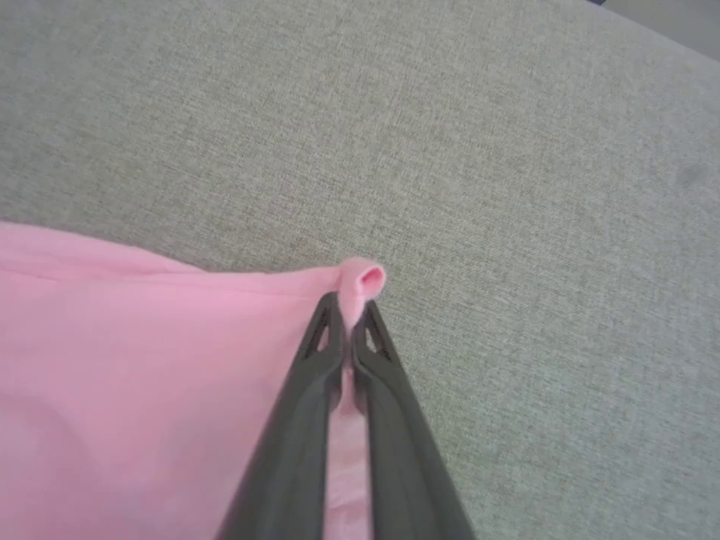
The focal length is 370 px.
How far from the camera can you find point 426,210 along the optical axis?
0.136 metres

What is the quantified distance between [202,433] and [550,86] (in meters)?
0.185

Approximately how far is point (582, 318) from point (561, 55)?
11.6cm

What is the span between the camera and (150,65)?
0.430 feet

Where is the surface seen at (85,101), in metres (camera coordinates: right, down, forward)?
(-0.099, -0.061, 0.124)

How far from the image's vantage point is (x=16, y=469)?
0.091 meters

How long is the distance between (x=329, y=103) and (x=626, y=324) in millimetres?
137

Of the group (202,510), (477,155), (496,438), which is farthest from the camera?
(477,155)

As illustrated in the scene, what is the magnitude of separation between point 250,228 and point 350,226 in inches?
1.36

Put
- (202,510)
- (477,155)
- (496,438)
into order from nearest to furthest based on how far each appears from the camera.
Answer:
1. (202,510)
2. (496,438)
3. (477,155)

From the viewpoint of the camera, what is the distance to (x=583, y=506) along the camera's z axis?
126 millimetres

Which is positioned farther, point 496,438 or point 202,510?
point 496,438

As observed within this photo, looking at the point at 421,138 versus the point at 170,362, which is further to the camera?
the point at 421,138

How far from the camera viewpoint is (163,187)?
122mm

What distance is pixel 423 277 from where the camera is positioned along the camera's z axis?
131 mm

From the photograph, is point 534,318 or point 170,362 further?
point 534,318

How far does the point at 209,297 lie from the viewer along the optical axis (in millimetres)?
110

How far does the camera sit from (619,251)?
0.147 metres

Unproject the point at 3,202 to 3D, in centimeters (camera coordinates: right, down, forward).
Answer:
(-11.9, -2.3, 11.3)

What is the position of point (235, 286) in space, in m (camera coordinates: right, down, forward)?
(-0.039, 0.005, 0.113)

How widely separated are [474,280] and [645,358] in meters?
0.070

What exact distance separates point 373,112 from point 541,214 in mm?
74

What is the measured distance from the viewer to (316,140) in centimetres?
13.5
